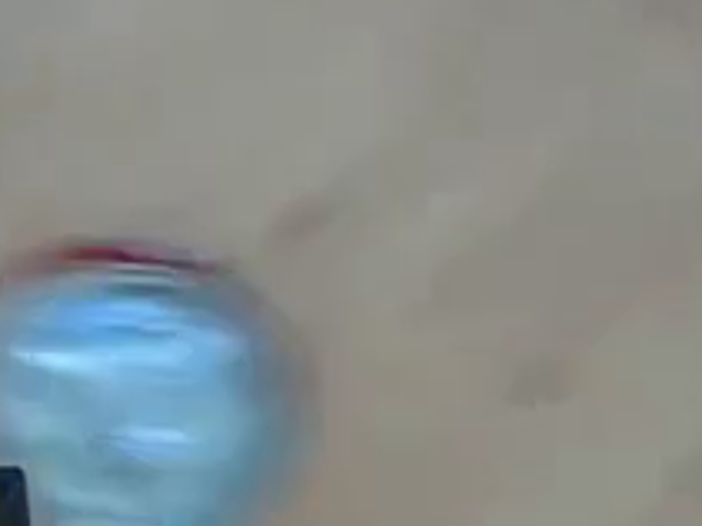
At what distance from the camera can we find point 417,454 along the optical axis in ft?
1.07

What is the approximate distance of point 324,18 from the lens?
324 millimetres

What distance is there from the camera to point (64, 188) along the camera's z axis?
0.31 meters

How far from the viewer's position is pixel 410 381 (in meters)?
0.33

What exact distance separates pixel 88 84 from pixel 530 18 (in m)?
0.14

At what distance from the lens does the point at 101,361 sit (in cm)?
30.6

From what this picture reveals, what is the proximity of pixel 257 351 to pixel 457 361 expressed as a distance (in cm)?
6.1

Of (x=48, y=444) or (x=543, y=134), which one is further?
(x=543, y=134)

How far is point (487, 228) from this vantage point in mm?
332

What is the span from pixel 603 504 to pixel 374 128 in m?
0.14

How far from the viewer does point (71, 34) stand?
30.8 centimetres

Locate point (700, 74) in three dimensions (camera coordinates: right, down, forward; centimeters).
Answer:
(10.9, -5.8, 34.9)

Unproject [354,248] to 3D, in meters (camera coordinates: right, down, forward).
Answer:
(0.000, -0.004, 0.324)

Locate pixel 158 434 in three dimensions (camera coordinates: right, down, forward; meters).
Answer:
(-0.057, 0.050, 0.308)

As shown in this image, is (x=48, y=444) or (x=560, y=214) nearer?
(x=48, y=444)

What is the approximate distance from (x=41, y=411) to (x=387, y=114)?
0.13m

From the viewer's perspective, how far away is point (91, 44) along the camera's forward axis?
309 millimetres

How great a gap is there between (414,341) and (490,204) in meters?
0.05

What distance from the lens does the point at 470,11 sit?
33.3 centimetres
